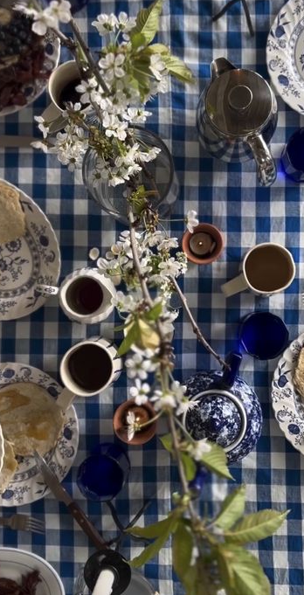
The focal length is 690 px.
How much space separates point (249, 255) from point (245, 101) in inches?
12.8

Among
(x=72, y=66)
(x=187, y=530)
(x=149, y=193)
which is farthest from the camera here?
(x=72, y=66)

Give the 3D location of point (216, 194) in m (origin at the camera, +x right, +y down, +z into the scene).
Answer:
(0.14, -0.23, 1.51)

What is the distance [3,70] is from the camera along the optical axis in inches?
56.7

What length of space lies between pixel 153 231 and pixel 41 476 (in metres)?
0.72

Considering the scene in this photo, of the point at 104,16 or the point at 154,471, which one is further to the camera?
the point at 154,471

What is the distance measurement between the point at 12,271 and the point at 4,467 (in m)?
0.42

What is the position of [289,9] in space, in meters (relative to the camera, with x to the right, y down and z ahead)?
(0.29, -0.61, 1.44)

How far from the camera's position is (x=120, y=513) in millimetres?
1531

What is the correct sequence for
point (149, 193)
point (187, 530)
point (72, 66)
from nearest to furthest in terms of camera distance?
point (187, 530) → point (149, 193) → point (72, 66)

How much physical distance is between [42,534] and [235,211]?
83 cm

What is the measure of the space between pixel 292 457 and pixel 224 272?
43 cm

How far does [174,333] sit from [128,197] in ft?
1.66

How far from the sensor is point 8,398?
1502 mm

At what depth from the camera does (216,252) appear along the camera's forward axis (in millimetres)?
1457

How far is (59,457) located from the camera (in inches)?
59.8

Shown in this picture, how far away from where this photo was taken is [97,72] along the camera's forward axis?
2.83 ft

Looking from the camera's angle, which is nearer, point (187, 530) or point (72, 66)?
point (187, 530)

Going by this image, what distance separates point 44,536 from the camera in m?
1.55

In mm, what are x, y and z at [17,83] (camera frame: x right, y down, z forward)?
(-284, -453, 1456)

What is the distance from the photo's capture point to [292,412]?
58.1 inches

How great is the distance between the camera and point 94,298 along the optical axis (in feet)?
4.74

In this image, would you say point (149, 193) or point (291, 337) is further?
point (291, 337)
